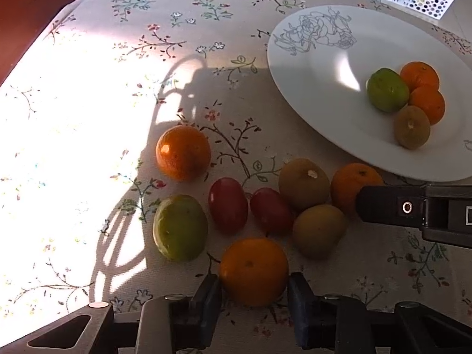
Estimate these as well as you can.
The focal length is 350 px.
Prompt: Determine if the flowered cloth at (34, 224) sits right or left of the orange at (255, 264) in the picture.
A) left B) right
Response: A)

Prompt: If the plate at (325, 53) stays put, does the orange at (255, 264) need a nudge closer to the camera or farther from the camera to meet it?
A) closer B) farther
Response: B)

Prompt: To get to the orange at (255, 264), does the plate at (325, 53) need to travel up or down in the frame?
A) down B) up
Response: A)

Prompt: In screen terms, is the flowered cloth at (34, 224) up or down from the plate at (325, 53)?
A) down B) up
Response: A)

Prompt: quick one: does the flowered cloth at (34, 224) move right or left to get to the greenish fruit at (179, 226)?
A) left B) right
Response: B)

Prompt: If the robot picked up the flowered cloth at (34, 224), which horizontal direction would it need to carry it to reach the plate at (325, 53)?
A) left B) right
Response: B)

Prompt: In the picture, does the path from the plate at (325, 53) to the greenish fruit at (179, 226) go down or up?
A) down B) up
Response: A)

